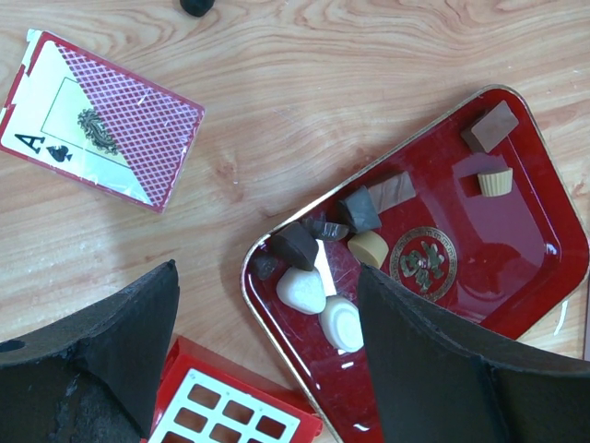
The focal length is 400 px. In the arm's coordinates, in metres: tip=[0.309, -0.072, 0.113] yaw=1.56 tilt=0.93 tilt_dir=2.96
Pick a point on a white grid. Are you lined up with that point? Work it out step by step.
White grid: at (230, 394)
Going straight down, the gripper lands at: (230, 255)
Offset right in the picture ≈ -0.003 m
Offset up in the picture ≈ -0.075 m
Picture right, in the arm's axes = (cos(yaw), sin(yaw)) = (cos(1.56), sin(1.56)) = (0.011, 1.000)
Picture up, in the arm's axes = (-sin(yaw), cos(yaw)) = (-1.000, 0.011)
Move = offset right × picture right + offset up × picture up = -0.003 × (0.011, 1.000) + (-0.075) × (-1.000, 0.011) = (0.075, -0.004) m
Target = tip + move = (0.309, -0.072) + (0.075, -0.004) = (0.384, -0.076) m
Length of the move = √(0.075² + (-0.004)²) = 0.075 m
Lined up (within 0.02 m)? 0.075 ≥ 0.02, so no
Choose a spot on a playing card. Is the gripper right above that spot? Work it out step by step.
Playing card: at (91, 122)
Going straight down, the gripper lands at: (230, 255)
Offset right in the picture ≈ -0.078 m
Offset up in the picture ≈ 0.071 m
Picture right, in the arm's axes = (cos(yaw), sin(yaw)) = (cos(1.56), sin(1.56)) = (0.011, 1.000)
Picture up, in the arm's axes = (-sin(yaw), cos(yaw)) = (-1.000, 0.011)
Move = offset right × picture right + offset up × picture up = -0.078 × (0.011, 1.000) + 0.071 × (-1.000, 0.011) = (-0.072, -0.077) m
Target = tip + move = (0.309, -0.072) + (-0.072, -0.077) = (0.237, -0.149) m
Length of the move = √((-0.072)² + (-0.077)²) = 0.105 m
Lined up (within 0.02 m)? 0.105 ≥ 0.02, so no
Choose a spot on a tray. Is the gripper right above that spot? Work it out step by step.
Tray: at (509, 240)
Going straight down, the gripper lands at: (230, 255)
Offset right in the picture ≈ 0.213 m
Offset up in the picture ≈ 0.011 m
Picture right, in the arm's axes = (cos(yaw), sin(yaw)) = (cos(1.56), sin(1.56)) = (0.011, 1.000)
Picture up, in the arm's axes = (-sin(yaw), cos(yaw)) = (-1.000, 0.011)
Move = offset right × picture right + offset up × picture up = 0.213 × (0.011, 1.000) + 0.011 × (-1.000, 0.011) = (-0.009, 0.213) m
Target = tip + move = (0.309, -0.072) + (-0.009, 0.213) = (0.300, 0.141) m
Length of the move = √((-0.009)² + 0.213²) = 0.213 m
Lined up (within 0.02 m)? 0.213 ≥ 0.02, so no
